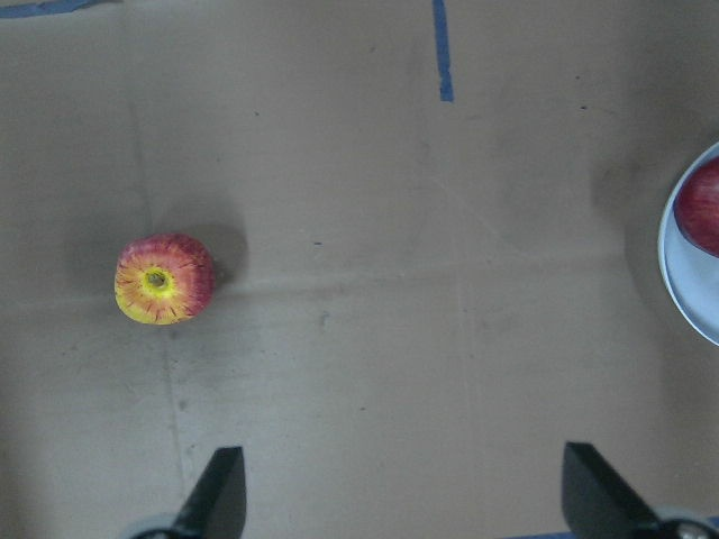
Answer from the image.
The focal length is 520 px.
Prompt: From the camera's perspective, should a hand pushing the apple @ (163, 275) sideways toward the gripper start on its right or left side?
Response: left

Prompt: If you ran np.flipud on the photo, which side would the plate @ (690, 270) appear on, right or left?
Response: right

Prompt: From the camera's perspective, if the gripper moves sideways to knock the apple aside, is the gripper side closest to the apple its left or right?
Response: left

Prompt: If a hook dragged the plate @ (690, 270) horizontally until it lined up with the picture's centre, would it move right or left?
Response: left

